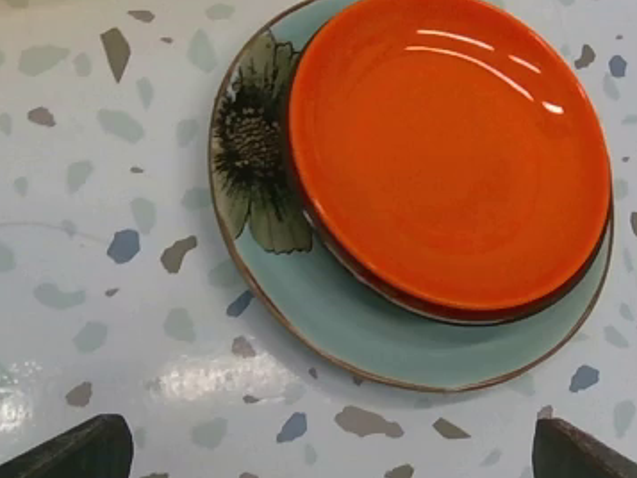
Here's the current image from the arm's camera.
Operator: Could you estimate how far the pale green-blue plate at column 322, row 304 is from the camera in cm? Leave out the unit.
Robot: 29.1
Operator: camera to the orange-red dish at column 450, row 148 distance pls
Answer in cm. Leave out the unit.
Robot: 31.8
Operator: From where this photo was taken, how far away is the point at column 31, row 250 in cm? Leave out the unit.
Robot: 28.7
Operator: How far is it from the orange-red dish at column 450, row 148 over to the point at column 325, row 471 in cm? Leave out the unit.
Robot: 15.3
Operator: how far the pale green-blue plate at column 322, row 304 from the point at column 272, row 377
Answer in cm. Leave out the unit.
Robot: 3.8
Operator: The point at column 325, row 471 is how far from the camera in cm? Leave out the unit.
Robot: 28.4
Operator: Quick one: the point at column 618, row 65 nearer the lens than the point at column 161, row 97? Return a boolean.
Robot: false
